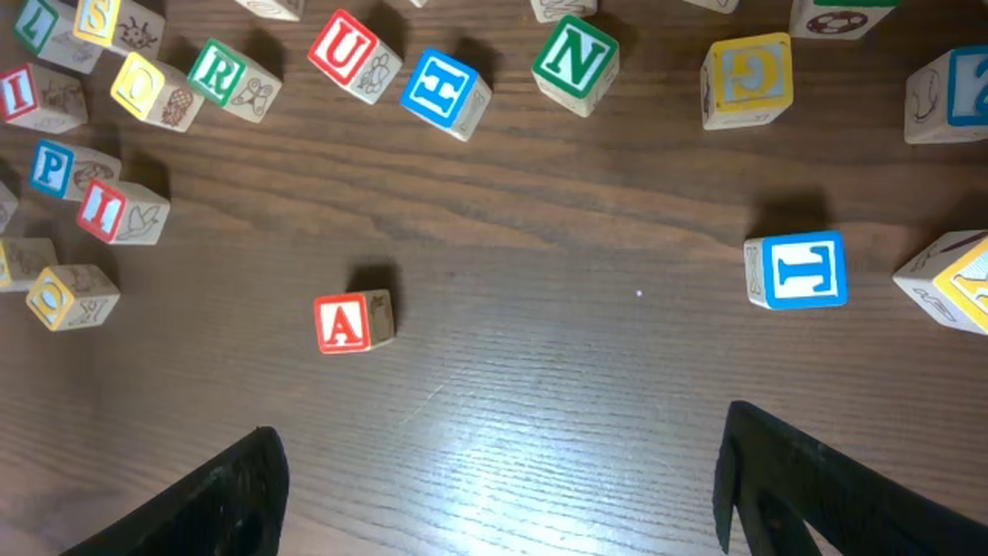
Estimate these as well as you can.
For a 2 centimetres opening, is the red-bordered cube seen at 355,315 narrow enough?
nope
